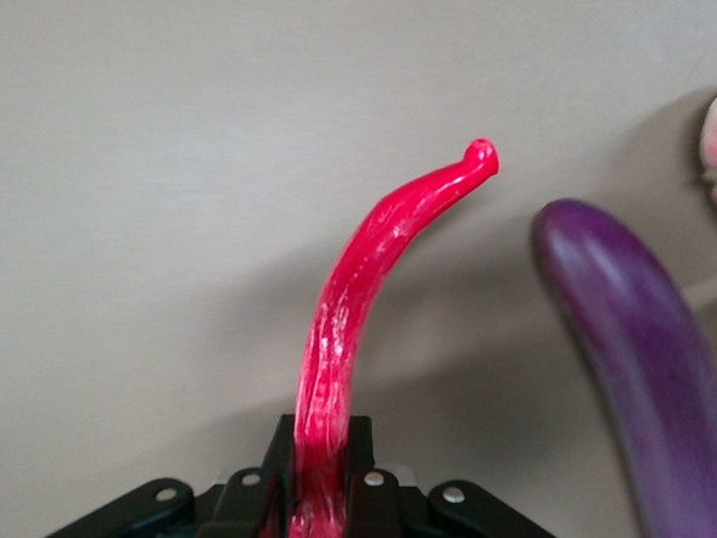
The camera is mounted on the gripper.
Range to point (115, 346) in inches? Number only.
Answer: 7.8
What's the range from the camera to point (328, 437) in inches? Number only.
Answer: 5.4
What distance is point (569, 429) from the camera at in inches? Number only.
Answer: 8.3
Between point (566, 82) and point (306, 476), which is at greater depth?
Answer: point (566, 82)
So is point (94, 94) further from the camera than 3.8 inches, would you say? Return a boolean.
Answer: True
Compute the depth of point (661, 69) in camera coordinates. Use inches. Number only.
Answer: 7.9
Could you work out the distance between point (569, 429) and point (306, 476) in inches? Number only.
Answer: 5.3
